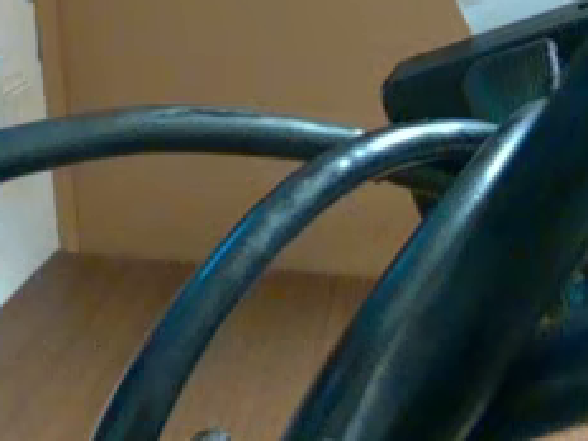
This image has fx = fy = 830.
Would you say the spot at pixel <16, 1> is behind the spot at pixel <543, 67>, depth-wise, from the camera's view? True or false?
True

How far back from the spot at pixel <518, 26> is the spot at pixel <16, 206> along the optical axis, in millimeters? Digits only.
670

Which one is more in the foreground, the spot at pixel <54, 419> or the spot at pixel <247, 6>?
spot at pixel <54, 419>

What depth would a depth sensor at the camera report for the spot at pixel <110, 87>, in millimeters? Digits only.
895

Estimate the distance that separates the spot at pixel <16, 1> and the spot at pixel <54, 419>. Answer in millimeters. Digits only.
421

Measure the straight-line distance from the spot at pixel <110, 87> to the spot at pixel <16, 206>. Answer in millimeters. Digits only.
163

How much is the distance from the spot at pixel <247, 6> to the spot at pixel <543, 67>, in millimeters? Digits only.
688

